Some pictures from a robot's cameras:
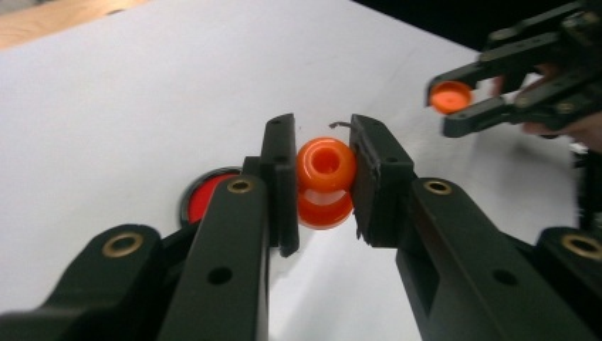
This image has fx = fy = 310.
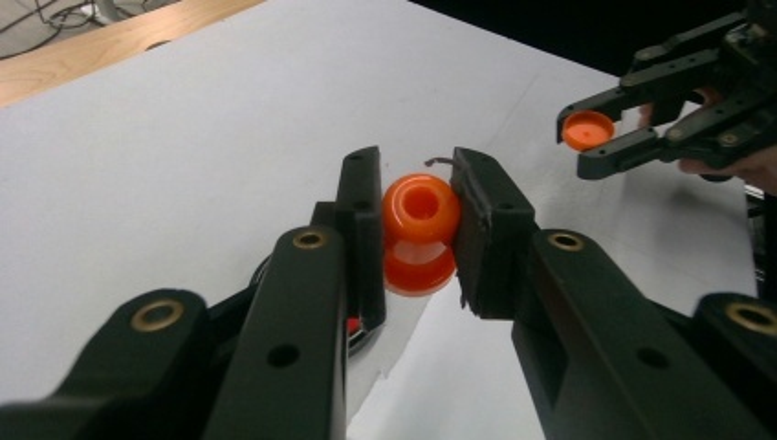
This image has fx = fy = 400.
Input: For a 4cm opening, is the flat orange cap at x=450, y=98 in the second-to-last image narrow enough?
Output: Yes.
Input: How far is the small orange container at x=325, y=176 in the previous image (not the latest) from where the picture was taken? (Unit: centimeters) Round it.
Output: Along the camera's viewing axis, the small orange container at x=325, y=176 in the previous image (not the latest) is 10cm out.
